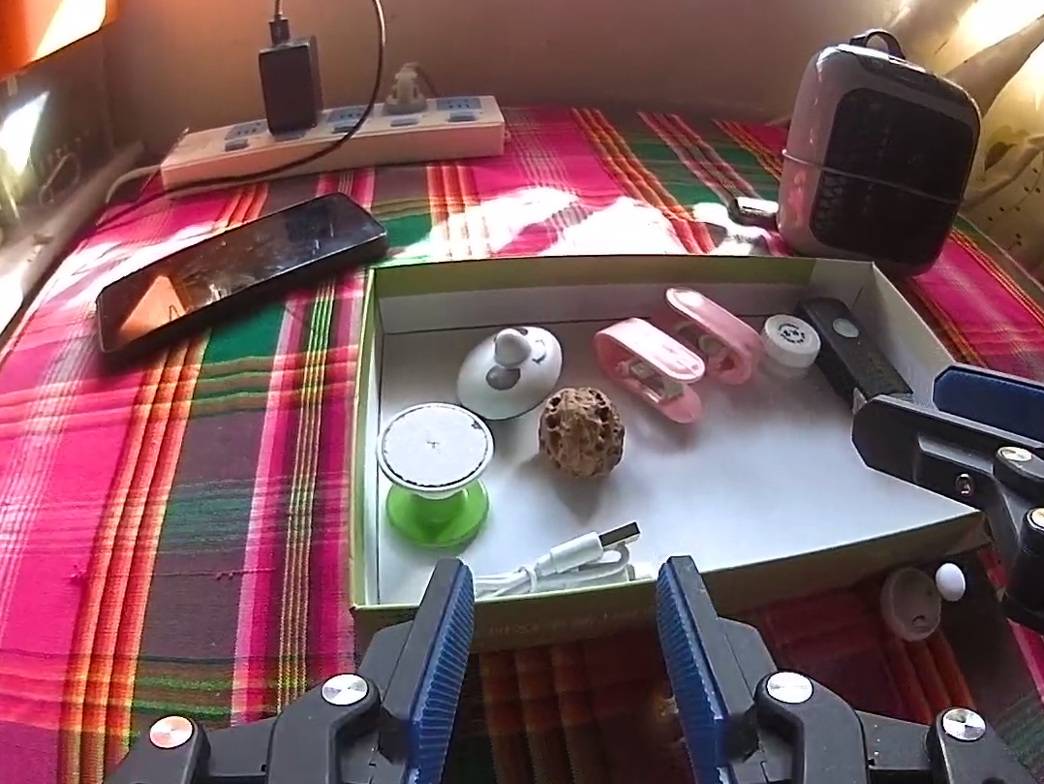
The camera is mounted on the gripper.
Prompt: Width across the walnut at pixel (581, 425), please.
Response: 1.1 inches

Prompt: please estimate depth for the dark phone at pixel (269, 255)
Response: 10.8 inches

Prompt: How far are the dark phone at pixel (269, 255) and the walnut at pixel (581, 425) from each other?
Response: 7.8 inches

